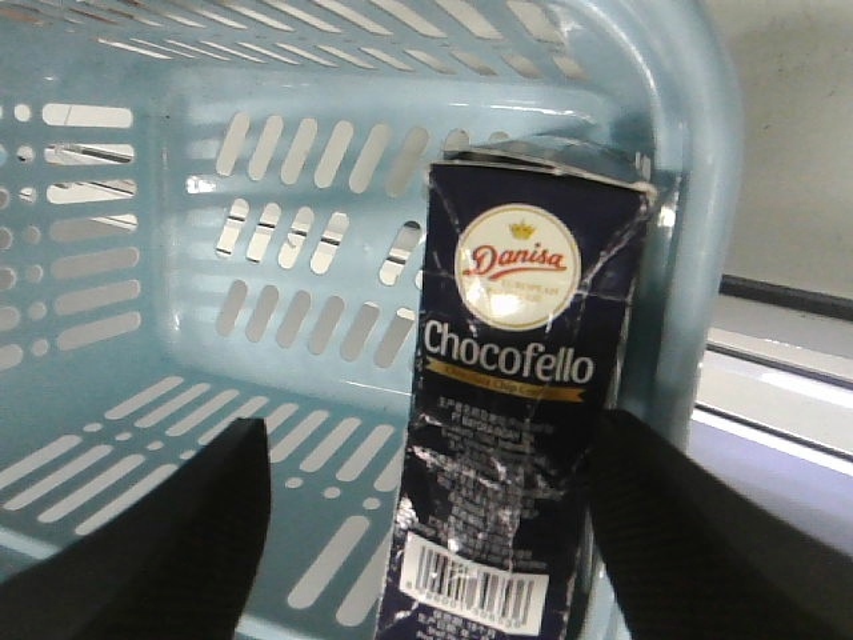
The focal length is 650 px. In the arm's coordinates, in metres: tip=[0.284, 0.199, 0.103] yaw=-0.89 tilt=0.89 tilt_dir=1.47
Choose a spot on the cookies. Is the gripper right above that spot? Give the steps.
Cookies: at (507, 402)
Spot straight below the gripper: (460, 464)
Gap right in the image ~ 0.012 m
Gap up in the image ~ 0.012 m
Image right, in the arm's axes = (cos(yaw), sin(yaw)) = (cos(-0.89), sin(-0.89)) = (0.629, -0.777)
Image up, in the arm's axes = (-sin(yaw), cos(yaw)) = (0.777, 0.629)
Move = gap right * image right + gap up * image up = 0.012 * (0.629, -0.777) + 0.012 * (0.777, 0.629) = (0.017, -0.002) m
New position = tip + move = (0.284, 0.199) + (0.017, -0.002) = (0.301, 0.197) m
Distance to move = sqrt(0.017**2 + (-0.002)**2) = 0.017 m
Lined up (within 0.02 m)? 0.017 < 0.02, so yes
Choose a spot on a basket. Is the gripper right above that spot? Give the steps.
Basket: at (335, 80)
Spot straight below the gripper: (460, 464)
Gap right in the image ~ -0.118 m
Gap up in the image ~ 0.156 m
Image right, in the arm's axes = (cos(yaw), sin(yaw)) = (cos(-0.89), sin(-0.89)) = (0.629, -0.777)
Image up, in the arm's axes = (-sin(yaw), cos(yaw)) = (0.777, 0.629)
Move = gap right * image right + gap up * image up = -0.118 * (0.629, -0.777) + 0.156 * (0.777, 0.629) = (0.047, 0.190) m
New position = tip + move = (0.284, 0.199) + (0.047, 0.190) = (0.331, 0.389) m
Distance to move = sqrt(0.047**2 + 0.190**2) = 0.196 m
Lined up (within 0.02 m)? 0.196 >= 0.02, so no
